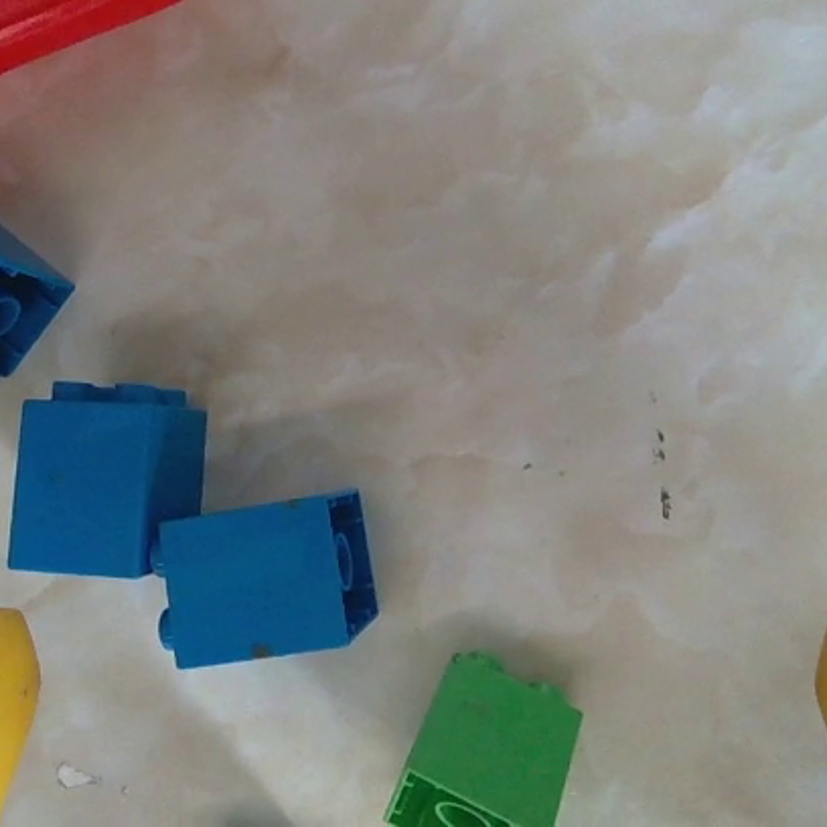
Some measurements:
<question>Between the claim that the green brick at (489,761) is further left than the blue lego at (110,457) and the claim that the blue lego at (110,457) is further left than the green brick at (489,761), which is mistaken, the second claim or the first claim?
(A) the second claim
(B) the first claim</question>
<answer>(B)</answer>
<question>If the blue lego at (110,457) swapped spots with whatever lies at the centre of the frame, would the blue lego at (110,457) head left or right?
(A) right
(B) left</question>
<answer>(A)</answer>
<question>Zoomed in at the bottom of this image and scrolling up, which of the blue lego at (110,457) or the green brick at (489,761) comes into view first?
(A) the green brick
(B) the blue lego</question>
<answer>(A)</answer>
